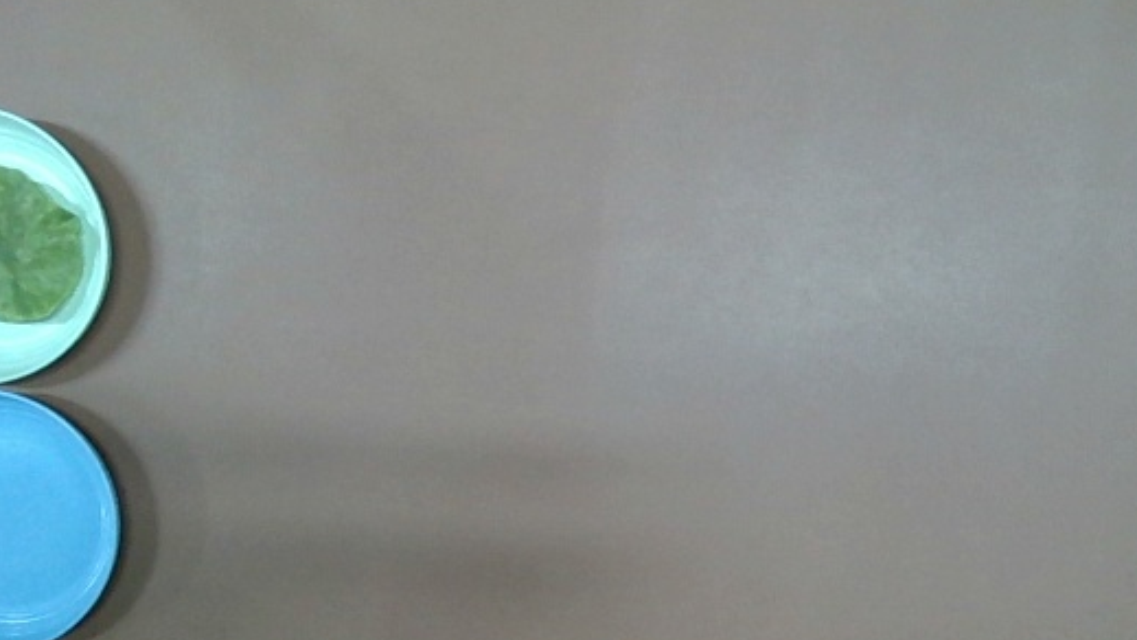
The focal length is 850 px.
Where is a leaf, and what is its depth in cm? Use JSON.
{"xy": [14, 244], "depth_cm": 59.3}
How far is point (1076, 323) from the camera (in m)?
0.595
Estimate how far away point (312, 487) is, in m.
0.623
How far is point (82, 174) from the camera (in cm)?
58.7
